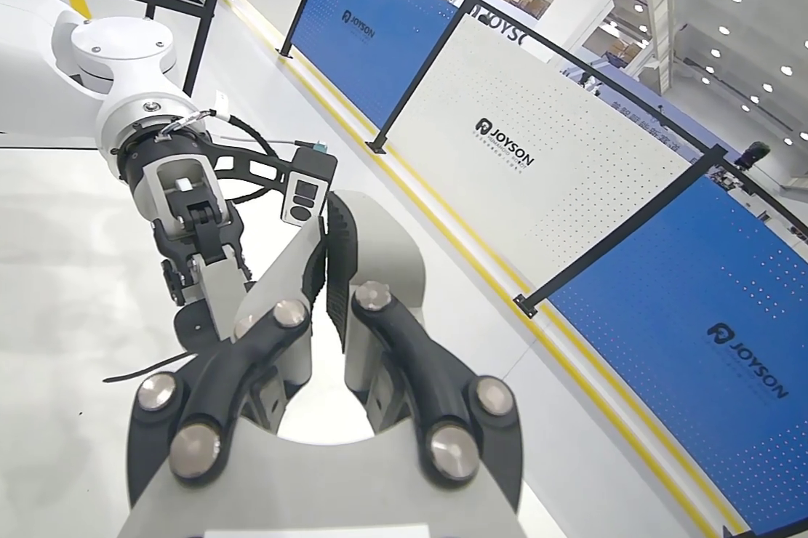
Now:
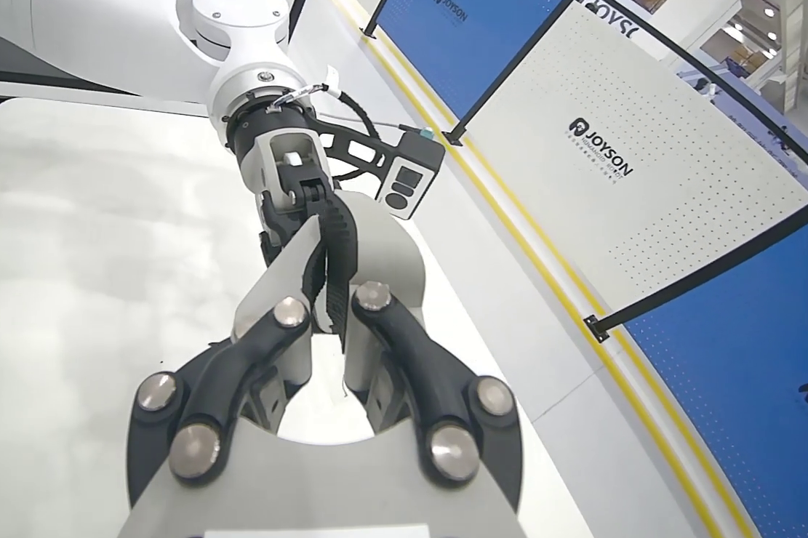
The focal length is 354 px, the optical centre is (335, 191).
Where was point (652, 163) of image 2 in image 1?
[549, 152]
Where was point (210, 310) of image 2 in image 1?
[131, 350]
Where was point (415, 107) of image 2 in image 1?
[338, 121]
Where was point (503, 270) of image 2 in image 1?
[438, 265]
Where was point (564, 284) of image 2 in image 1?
[493, 270]
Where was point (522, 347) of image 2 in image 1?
[463, 335]
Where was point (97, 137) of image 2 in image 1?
out of view
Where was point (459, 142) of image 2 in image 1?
[382, 150]
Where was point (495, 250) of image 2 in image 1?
[428, 248]
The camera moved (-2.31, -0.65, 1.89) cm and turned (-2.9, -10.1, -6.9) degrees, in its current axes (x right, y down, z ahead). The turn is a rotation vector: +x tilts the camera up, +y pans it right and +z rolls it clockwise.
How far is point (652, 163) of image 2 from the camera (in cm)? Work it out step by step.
In image 1: (549, 152)
Lens distortion: too large to triangulate
Estimated depth ≈ 138.8 cm
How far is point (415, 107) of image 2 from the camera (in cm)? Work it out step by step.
In image 1: (338, 121)
Lens distortion: small
Without the rotation = (338, 121) rotated by (2.9, 10.1, 6.9) degrees = (411, 105)
Disparity in x = 411 − 415 = -4 px, too small to triangulate
Estimated depth ≈ 209.3 cm
